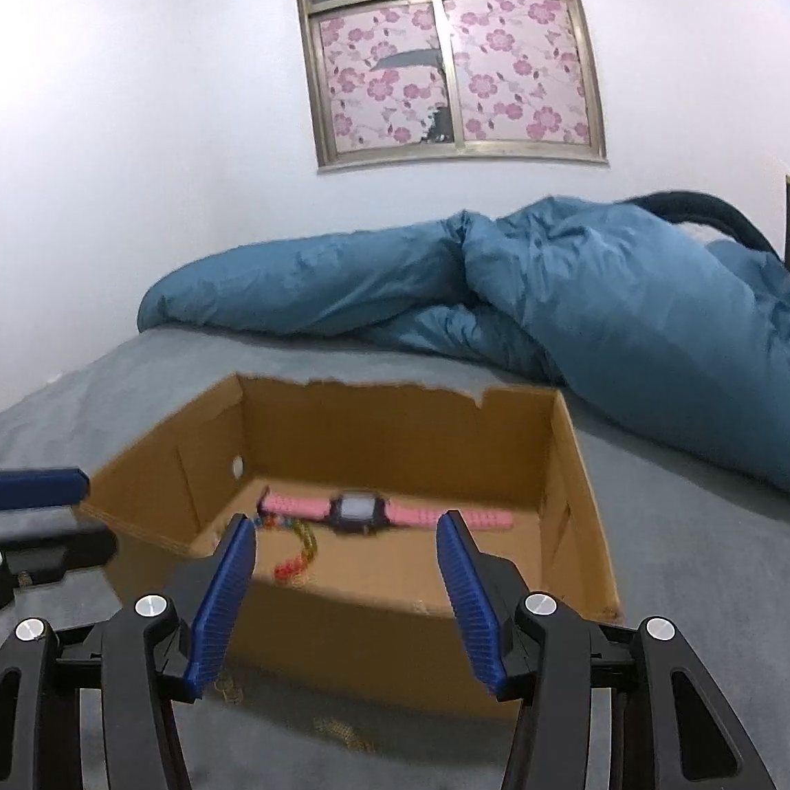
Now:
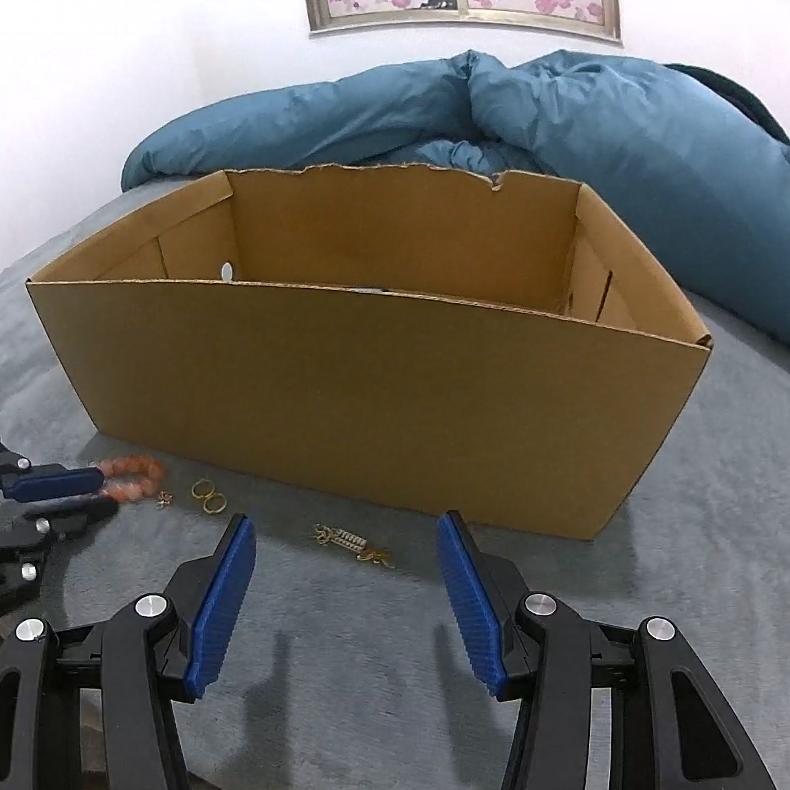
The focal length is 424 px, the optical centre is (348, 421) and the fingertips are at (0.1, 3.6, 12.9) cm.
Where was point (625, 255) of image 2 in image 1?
[579, 496]
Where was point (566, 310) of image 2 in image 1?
[540, 512]
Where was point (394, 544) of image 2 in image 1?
[377, 734]
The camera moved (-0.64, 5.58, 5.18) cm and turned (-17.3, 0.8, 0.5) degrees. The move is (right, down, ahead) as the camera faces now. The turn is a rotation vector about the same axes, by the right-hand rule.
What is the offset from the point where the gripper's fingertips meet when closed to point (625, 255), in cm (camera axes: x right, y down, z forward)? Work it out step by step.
Same point in image 1: (579, 496)
Lens distortion: too large to triangulate
Depth by eye ≈ 16.0 cm
Right of the camera ≈ 13.3 cm
Down from the camera ≈ -7.9 cm
From the fingertips = (right, down, depth) - fingertips = (13.3, -7.9, 16.0) - (0.1, 3.6, 12.9) = (13.2, -11.5, 3.1) cm
Between the fingers? no
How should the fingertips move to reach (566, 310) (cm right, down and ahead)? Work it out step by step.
Same point in image 1: (540, 512)
Lens distortion: too large to triangulate
Depth by eye ≈ 29.1 cm
Right of the camera ≈ 17.0 cm
Down from the camera ≈ -8.6 cm
From the fingertips = (right, down, depth) - fingertips = (17.0, -8.6, 29.1) - (0.1, 3.6, 12.9) = (16.9, -12.2, 16.2) cm
Between the fingers? no
